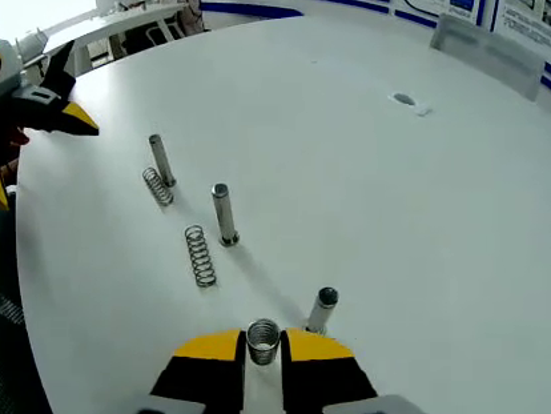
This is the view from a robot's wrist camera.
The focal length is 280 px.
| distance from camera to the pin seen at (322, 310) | 14.3 cm |
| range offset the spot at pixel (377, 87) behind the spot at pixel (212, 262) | 23.6 cm |
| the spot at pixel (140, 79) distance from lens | 49.4 cm |
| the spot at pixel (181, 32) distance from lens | 205.1 cm |
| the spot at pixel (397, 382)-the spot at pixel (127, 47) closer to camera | the spot at pixel (397, 382) |
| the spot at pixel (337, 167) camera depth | 29.7 cm |
